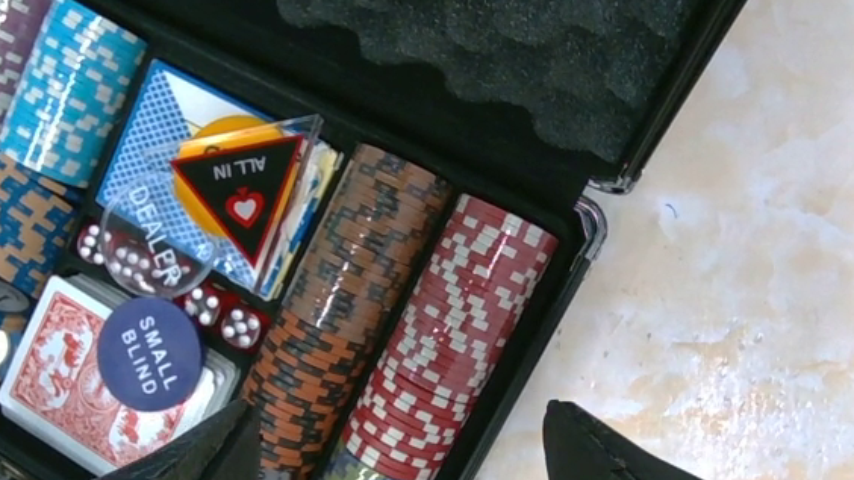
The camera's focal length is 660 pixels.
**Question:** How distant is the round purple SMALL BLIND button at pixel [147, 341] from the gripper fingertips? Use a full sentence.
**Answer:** The round purple SMALL BLIND button at pixel [147, 341] is located 16.2 centimeters from the end effector's fingertips.

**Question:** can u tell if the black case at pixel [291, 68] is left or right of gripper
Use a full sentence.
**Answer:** Measured against the claw, the black case at pixel [291, 68] lies left.

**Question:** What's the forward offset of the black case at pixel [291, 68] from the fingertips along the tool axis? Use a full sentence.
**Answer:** The along-axis distance from the fingertips to the black case at pixel [291, 68] works out to 15.1 centimeters.

